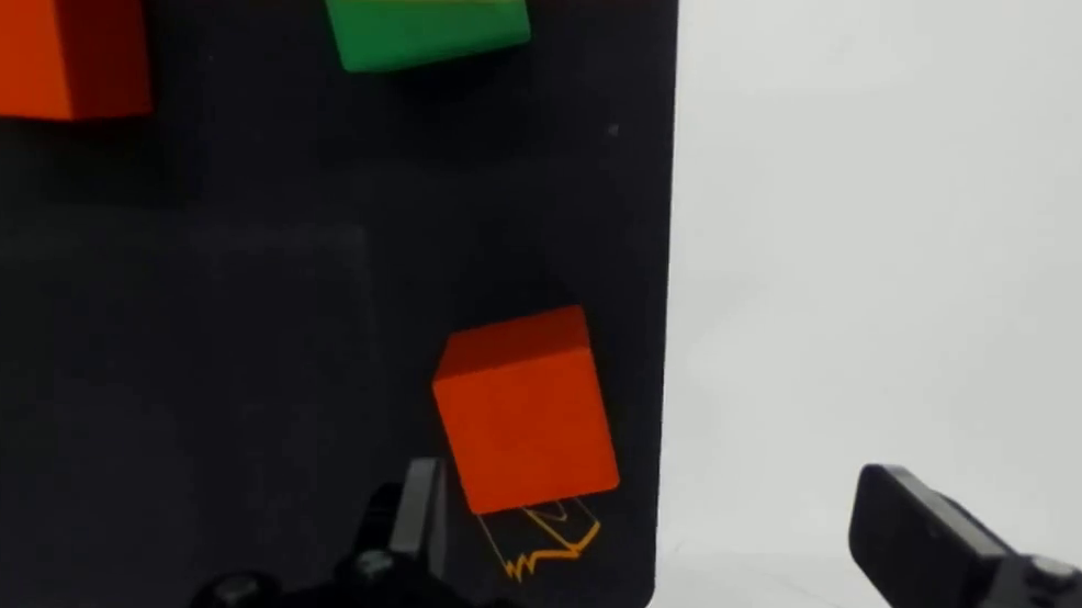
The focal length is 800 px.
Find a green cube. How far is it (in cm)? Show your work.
Pixel: (395, 34)
Endpoints: (335, 36), (529, 36)
Size in the image = 529 − 335 = 194 px
True size ≈ 5.0 cm
Depth = focal length × true size / size in the image = 800 × 5.0 / 194 = 20.6 cm
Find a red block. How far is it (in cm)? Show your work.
Pixel: (517, 393)
Endpoints: (445, 428), (600, 395)
Size in the image = √((600 − 445)² + (428 − 395)²) = 158 px
True size ≈ 4.8 cm
Depth = focal length × true size / size in the image = 800 × 4.8 / 158 = 24.3 cm
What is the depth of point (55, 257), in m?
0.289
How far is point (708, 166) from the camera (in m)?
0.269
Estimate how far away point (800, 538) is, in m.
0.323
